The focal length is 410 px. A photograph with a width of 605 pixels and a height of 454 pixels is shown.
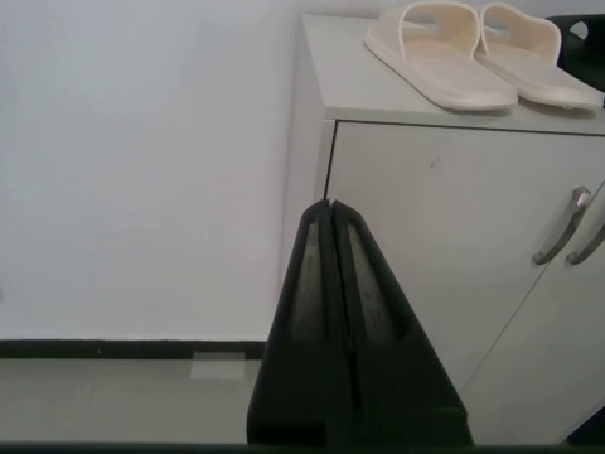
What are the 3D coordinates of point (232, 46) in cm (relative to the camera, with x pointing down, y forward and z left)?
(-19.4, 44.2, 7.5)

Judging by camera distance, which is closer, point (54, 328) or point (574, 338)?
point (574, 338)

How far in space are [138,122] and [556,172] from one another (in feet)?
1.401

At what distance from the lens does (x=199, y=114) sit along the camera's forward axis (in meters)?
0.483

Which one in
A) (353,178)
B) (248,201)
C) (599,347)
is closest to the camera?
(353,178)

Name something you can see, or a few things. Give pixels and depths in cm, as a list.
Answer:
- floor (85, 404): 69.7 cm

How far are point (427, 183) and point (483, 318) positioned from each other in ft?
0.599

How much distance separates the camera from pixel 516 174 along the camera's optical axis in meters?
0.286

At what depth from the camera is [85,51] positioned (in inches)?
17.04

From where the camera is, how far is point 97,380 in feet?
2.382

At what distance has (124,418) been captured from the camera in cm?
69.1

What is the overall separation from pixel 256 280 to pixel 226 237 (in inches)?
3.94

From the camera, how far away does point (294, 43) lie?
0.441m

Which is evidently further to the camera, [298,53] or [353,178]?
[298,53]

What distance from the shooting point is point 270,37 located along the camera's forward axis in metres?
0.439

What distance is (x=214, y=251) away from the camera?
61.4 cm

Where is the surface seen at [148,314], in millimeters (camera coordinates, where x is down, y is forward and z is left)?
(147, 694, 261)

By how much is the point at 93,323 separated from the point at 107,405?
14.4cm
